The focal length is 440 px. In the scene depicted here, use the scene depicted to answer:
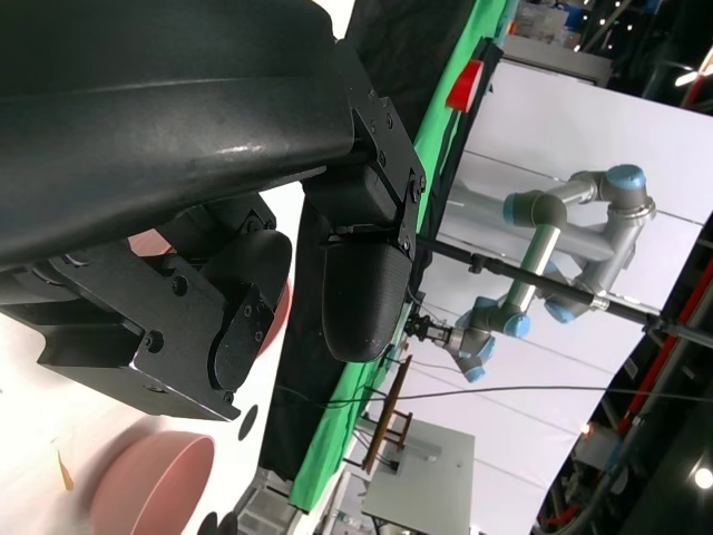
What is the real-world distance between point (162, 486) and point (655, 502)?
15.843ft

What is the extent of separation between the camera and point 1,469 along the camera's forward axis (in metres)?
0.257

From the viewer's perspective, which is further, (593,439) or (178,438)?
(593,439)

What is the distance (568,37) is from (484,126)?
3.843 metres

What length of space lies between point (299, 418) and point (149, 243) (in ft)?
2.785

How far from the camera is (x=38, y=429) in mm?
273

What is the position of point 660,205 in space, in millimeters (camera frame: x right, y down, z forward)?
(1353, -283, 1990)

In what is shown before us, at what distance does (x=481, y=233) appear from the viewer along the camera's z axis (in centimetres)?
197.8

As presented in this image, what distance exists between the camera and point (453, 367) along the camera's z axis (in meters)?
2.341

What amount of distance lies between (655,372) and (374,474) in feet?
13.684

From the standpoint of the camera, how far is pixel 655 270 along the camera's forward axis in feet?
6.630

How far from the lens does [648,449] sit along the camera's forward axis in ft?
14.169

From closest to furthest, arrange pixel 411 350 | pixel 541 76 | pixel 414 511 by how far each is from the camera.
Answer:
pixel 414 511, pixel 541 76, pixel 411 350

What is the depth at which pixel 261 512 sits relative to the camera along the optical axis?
1.219 m

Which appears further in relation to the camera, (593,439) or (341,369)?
(593,439)

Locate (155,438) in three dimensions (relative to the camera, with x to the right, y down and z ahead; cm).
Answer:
(-17.9, 14.7, 37.8)

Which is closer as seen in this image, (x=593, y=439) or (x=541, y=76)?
(x=541, y=76)

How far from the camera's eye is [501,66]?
1959 mm

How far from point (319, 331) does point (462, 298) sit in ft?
4.054

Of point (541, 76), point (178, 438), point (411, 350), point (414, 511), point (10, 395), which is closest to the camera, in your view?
point (10, 395)

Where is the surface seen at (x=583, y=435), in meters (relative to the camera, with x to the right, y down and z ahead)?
(2.418, 1.839, 4.804)

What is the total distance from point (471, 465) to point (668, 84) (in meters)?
4.626

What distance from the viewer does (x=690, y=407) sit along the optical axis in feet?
12.961
